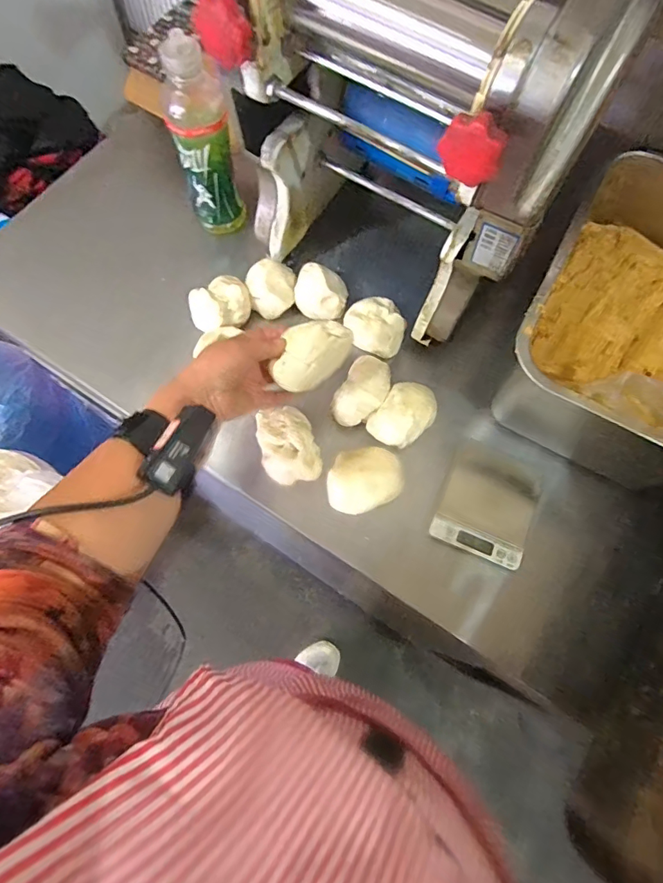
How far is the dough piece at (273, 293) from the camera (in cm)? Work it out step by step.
Endpoints: (270, 259), (270, 320)
Physical span: about 7.8 cm
Span in pixels = 320 - 259 = 61 px
Focal length: about 480 px
Depth = focal length * physical span / span in pixels = 480 * 7.8 / 61 = 61.4 cm
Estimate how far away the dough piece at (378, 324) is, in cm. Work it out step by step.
Endpoints: (342, 322), (406, 322)
Physical span: about 8.1 cm
Span in pixels = 406 - 342 = 64 px
Depth = focal length * physical span / span in pixels = 480 * 8.1 / 64 = 60.8 cm
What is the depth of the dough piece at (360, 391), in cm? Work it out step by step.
Endpoints: (380, 359), (342, 426)
Physical span: about 9.3 cm
Span in pixels = sqrt((380 - 342)^2 + (426 - 359)^2) = 77 px
Depth = focal length * physical span / span in pixels = 480 * 9.3 / 77 = 58.0 cm
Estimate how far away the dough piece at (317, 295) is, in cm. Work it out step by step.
Endpoints: (314, 262), (314, 320)
Physical span: about 7.4 cm
Span in pixels = 320 - 262 = 58 px
Depth = focal length * physical span / span in pixels = 480 * 7.4 / 58 = 61.2 cm
